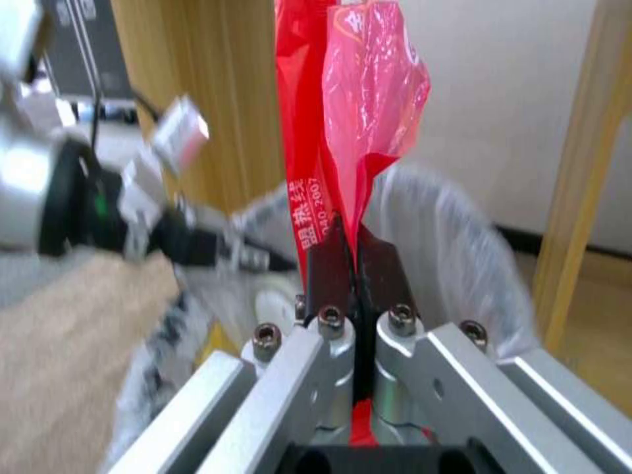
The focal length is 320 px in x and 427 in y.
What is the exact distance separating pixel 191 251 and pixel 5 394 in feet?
2.487

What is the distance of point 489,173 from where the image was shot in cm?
87.2

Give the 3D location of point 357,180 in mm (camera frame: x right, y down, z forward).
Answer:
(17, -17, 135)

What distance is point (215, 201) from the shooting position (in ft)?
2.280

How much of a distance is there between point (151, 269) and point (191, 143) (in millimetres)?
838

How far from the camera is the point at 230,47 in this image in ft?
2.167

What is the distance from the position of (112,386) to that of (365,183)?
2.441ft

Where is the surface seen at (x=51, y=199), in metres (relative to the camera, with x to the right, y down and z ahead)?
(-0.143, -0.014, 0.168)

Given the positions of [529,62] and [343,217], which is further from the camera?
[529,62]

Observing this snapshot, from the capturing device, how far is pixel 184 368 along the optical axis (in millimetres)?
191

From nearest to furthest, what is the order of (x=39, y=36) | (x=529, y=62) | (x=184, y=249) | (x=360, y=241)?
(x=360, y=241)
(x=39, y=36)
(x=184, y=249)
(x=529, y=62)

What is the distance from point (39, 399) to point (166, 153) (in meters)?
0.709

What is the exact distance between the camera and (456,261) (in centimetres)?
24.7

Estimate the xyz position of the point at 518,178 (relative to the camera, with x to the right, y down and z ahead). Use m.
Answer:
(0.531, -0.108, 0.836)

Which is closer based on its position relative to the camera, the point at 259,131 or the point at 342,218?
the point at 342,218

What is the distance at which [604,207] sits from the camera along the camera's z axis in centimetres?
76.1

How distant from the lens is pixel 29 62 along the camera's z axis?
0.170 metres

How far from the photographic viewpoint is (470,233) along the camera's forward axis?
23.6 cm

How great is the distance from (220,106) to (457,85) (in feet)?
2.000

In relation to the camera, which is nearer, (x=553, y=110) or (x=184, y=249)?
(x=184, y=249)

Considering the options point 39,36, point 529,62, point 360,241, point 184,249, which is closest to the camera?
point 360,241

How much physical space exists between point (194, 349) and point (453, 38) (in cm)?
86.1

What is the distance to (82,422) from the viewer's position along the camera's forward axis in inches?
23.88
